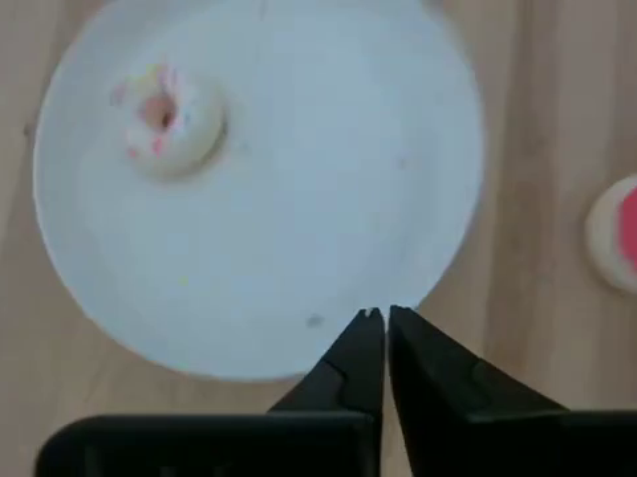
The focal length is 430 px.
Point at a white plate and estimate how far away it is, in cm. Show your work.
Position in the image: (223, 265)
Edges: (35, 190), (478, 190)
Apparent size = 478 - 35 = 443 px
Actual size ≈ 19.2 cm
Distance from the camera = focal length · actual size / apparent size = 430 · 19.2 / 443 = 18.6 cm
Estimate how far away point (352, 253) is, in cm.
18.6
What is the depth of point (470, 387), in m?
0.064
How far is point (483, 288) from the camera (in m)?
0.186
